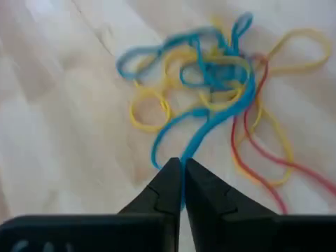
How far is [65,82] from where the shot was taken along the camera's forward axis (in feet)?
0.666

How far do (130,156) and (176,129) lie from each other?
0.130 ft

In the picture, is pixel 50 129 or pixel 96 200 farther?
pixel 50 129

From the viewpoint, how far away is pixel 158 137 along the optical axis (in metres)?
0.166

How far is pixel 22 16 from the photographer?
0.835ft

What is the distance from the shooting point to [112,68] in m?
0.201

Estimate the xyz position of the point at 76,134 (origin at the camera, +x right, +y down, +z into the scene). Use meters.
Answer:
(-0.073, 0.006, 0.179)

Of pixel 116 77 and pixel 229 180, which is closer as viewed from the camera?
pixel 229 180

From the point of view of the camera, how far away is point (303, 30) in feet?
0.613

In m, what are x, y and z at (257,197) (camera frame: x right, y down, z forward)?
(0.055, 0.044, 0.141)

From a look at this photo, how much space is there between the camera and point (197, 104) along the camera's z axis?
173 millimetres

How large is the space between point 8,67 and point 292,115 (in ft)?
0.858

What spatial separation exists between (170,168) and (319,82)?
0.140m

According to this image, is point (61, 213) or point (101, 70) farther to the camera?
point (101, 70)

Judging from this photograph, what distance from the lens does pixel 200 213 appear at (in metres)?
0.075

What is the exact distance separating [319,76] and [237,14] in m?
0.088

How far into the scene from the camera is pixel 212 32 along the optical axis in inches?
7.91

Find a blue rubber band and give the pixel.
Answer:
(195, 140)
